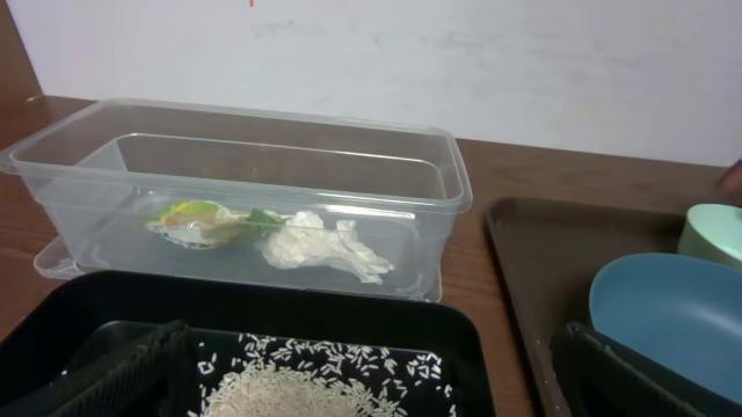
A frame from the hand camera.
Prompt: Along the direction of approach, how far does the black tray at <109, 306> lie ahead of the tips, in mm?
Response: 128 mm

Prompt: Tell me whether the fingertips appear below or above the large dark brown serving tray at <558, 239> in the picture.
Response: below

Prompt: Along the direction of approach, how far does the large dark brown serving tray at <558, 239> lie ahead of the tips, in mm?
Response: 264 mm

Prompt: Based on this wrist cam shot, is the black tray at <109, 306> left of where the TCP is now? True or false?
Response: true

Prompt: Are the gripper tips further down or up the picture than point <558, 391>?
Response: up

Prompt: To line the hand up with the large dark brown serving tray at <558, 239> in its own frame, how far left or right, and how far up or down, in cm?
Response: right 19.0 cm, down 12.7 cm

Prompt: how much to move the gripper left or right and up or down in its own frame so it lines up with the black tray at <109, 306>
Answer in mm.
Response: left 180 mm, down 100 mm

